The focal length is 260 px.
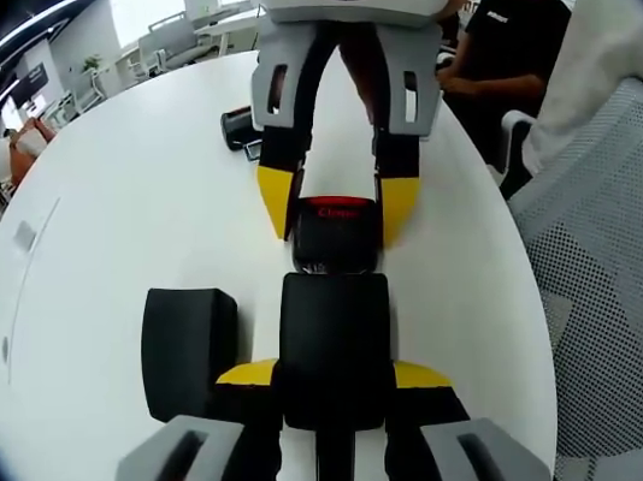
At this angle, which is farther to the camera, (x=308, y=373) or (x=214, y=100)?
(x=214, y=100)

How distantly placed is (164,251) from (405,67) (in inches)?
7.61

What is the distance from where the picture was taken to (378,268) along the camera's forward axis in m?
0.154

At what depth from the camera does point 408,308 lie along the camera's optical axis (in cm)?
13.9

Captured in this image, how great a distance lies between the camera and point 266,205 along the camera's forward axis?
150mm

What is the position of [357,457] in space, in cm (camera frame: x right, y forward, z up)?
(1.7, 9.5, -11.1)

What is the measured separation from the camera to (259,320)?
0.137 meters

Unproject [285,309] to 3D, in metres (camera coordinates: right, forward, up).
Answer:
(-0.015, 0.107, -0.030)

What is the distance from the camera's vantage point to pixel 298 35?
10.4 centimetres

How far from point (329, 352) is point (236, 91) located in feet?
1.133

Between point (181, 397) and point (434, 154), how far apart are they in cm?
26.2

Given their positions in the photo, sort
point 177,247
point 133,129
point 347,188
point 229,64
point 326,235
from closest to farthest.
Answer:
point 326,235, point 177,247, point 347,188, point 133,129, point 229,64

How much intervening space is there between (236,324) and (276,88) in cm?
13.4

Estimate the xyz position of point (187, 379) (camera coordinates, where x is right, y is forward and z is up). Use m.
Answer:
(-0.064, 0.095, -0.065)

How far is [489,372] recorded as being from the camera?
0.113 m

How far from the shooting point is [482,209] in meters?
0.178

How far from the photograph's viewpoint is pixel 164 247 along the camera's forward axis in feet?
0.541

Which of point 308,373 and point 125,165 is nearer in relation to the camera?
point 308,373

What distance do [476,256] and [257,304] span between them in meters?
0.149

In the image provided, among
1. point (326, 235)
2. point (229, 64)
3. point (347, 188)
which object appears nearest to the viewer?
point (326, 235)

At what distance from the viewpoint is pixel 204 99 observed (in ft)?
0.973
